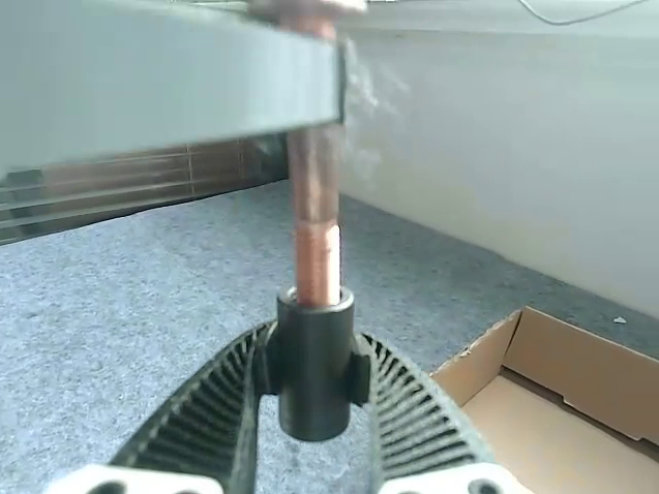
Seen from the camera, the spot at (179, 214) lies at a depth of 66 cm.
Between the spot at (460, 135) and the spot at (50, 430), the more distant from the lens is the spot at (460, 135).
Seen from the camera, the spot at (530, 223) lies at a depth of 51 cm.
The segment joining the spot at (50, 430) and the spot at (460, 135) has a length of 49 cm.
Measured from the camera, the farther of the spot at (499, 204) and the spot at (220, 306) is the spot at (499, 204).
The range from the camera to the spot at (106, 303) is 46 cm.
